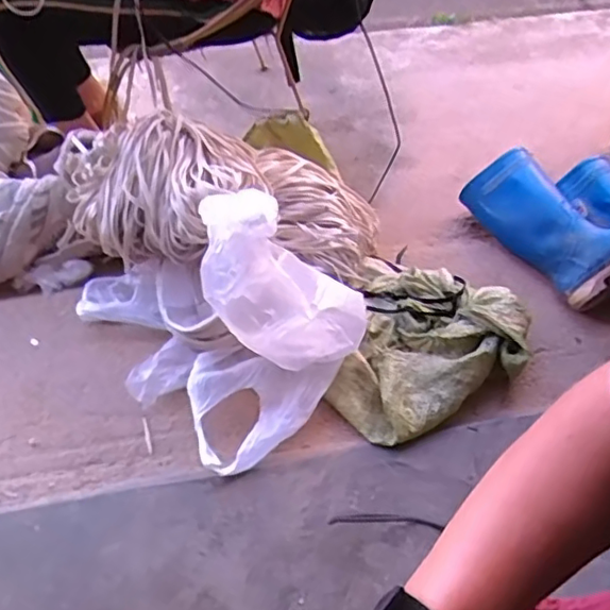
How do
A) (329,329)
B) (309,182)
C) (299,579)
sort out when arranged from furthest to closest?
(309,182) → (329,329) → (299,579)

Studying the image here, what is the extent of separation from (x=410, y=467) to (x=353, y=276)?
1.063 ft

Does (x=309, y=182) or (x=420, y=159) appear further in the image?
(x=420, y=159)

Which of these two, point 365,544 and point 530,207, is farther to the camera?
point 530,207

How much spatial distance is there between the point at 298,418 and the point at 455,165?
676 millimetres

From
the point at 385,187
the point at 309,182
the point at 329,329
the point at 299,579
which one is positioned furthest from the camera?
the point at 385,187

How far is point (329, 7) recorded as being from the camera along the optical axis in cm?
115.7

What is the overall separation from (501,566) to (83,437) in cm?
75.5

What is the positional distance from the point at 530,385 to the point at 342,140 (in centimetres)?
67.4

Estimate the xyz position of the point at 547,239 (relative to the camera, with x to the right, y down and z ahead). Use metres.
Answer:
(0.406, -0.109, 1.045)

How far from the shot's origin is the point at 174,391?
97.1 centimetres

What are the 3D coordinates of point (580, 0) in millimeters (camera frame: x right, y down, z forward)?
(654, -722, 1483)

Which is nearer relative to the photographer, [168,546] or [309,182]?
[168,546]

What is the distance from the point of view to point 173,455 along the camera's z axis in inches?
36.58

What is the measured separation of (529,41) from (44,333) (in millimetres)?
1250

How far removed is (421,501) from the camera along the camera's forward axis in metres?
0.876

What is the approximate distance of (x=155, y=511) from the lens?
87.1 centimetres

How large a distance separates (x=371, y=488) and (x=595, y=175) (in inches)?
26.16

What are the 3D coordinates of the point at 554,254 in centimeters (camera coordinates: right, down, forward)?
(41.5, -8.4, 104.1)

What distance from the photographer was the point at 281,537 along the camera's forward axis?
85.0 cm

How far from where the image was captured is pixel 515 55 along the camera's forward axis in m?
1.463

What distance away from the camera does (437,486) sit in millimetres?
884

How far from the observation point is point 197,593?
0.814m
